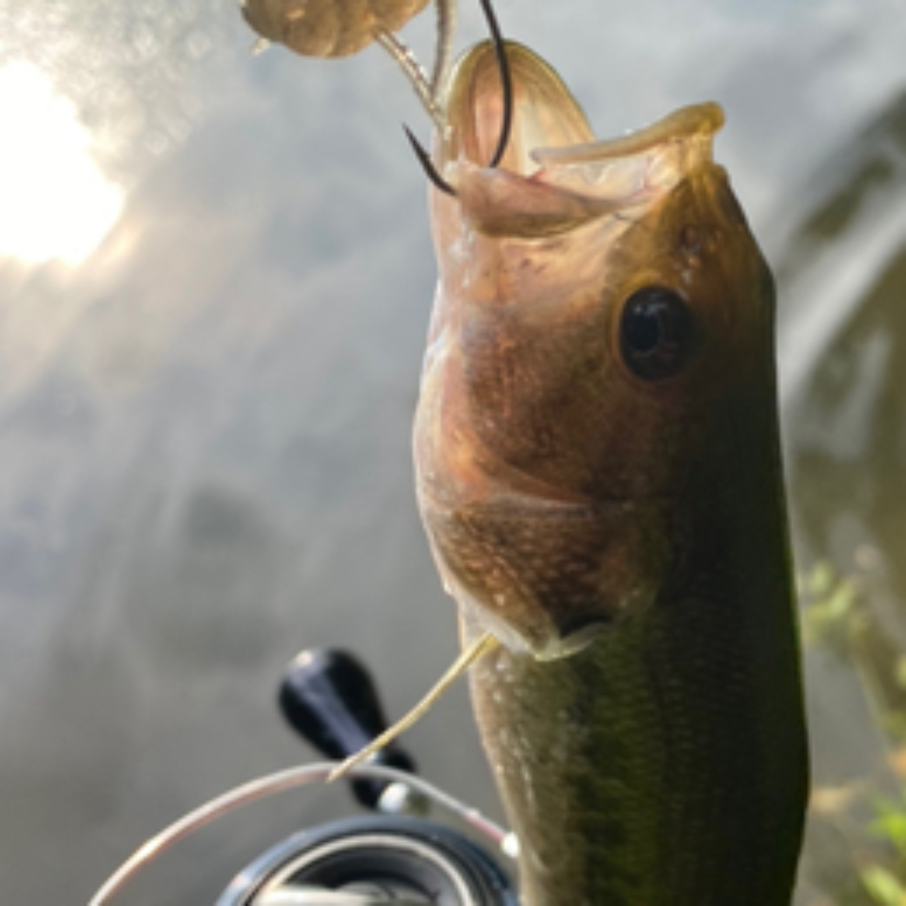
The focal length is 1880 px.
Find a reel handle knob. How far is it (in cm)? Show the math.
Location: (337, 711)
Endpoints: (299, 655), (383, 792)
Size in the image = sqrt((383 - 299)^2 + (792 - 655)^2) = 161 px
True size: about 2.5 cm
Depth = focal length * true size / size in the image = 1880 * 2.5 / 161 = 29.2 cm
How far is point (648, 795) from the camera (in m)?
0.261
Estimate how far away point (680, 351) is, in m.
0.257
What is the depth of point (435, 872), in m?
0.261
